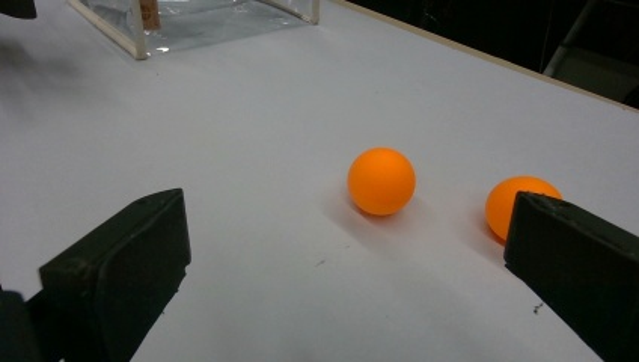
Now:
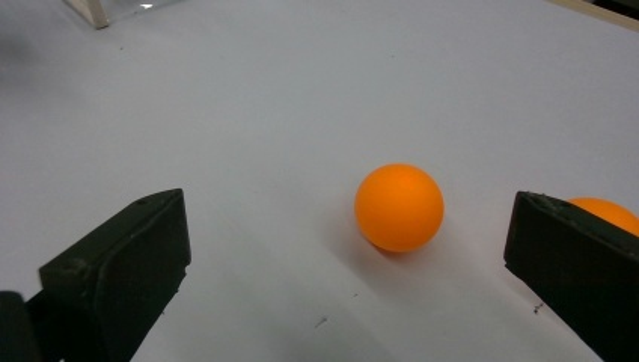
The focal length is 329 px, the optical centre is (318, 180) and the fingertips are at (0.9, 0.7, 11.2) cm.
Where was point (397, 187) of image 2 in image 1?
[379, 164]
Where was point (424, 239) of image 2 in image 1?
[401, 202]
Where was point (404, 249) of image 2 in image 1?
[385, 212]
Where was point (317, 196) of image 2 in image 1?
[316, 181]
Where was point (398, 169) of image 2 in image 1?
[380, 151]
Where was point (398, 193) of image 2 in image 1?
[380, 168]
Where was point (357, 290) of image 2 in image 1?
[349, 243]
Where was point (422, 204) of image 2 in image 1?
[399, 176]
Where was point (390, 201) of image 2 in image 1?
[374, 170]
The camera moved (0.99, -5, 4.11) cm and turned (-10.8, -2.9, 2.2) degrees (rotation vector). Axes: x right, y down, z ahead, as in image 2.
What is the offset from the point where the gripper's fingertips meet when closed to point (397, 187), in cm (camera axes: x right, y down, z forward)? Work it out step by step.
Match in image 1: (379, 164)
Lens distortion: small
Without the rotation = (379, 164) rotated by (10.8, 2.9, -2.2) degrees = (397, 97)
Disparity in y = 97 - 187 = -90 px
Pixels from centre = 97 - 180 = -83 px
Depth = (focal length * move down - pixels from centre * move ahead) / disparity = (329 * (-5) - (-83) * 4.11) / (-90) = (-1645 - (-341.13)) / (-90) = -1303.87 / (-90) = 14.5 cm
Right of the camera = (x - centre x) * depth / focal length = (397 - 318) * 14.5 / 329 = 3.5 cm
Down from the camera = (y - centre y) * depth / focal length = (187 - 180) * 14.5 / 329 = 0.3 cm
From the fingertips = (right, down, depth) - fingertips = (3.5, 0.3, 14.5) - (0.9, 0.7, 11.2) = (2.6, -0.4, 3.3) cm
Between the fingers? no
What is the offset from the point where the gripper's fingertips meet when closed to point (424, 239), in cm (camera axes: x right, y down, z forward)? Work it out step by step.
Match in image 1: (401, 202)
Lens distortion: small
Without the rotation = (401, 202) rotated by (10.8, 2.9, -2.2) degrees = (419, 136)
Disparity in y = 136 - 239 = -103 px
Pixels from centre = 136 - 180 = -44 px
Depth = (focal length * move down - pixels from centre * move ahead) / disparity = (329 * (-5) - (-44) * 4.11) / (-103) = (-1645 - (-180.84)) / (-103) = -1464.16 / (-103) = 14.2 cm
Right of the camera = (x - centre x) * depth / focal length = (424 - 318) * 14.2 / 329 = 4.6 cm
Down from the camera = (y - centre y) * depth / focal length = (239 - 180) * 14.2 / 329 = 2.5 cm
From the fingertips = (right, down, depth) - fingertips = (4.6, 2.5, 14.2) - (0.9, 0.7, 11.2) = (3.7, 1.8, 3.0) cm
Between the fingers? no
